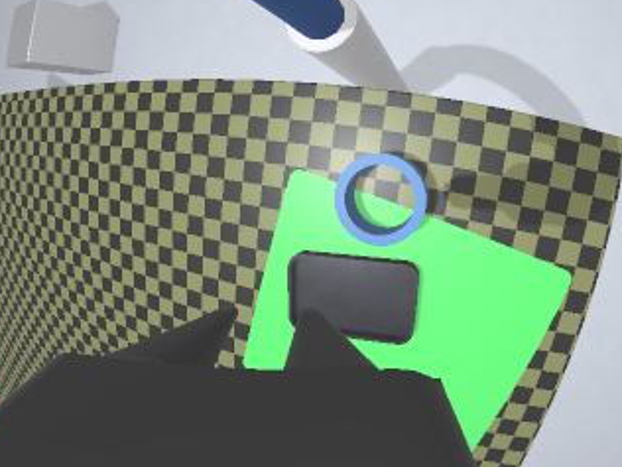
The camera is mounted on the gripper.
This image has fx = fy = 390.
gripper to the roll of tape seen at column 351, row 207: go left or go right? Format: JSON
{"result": "right"}
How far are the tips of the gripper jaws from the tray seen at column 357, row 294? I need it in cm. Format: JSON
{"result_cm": 34.9}
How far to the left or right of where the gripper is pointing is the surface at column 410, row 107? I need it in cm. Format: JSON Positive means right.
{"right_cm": 10.9}
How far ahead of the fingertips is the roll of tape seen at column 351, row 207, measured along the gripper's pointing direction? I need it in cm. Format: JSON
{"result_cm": 30.5}
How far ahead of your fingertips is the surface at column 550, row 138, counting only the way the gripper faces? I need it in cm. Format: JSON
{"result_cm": 27.0}
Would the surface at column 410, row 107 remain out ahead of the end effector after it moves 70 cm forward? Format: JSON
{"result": false}
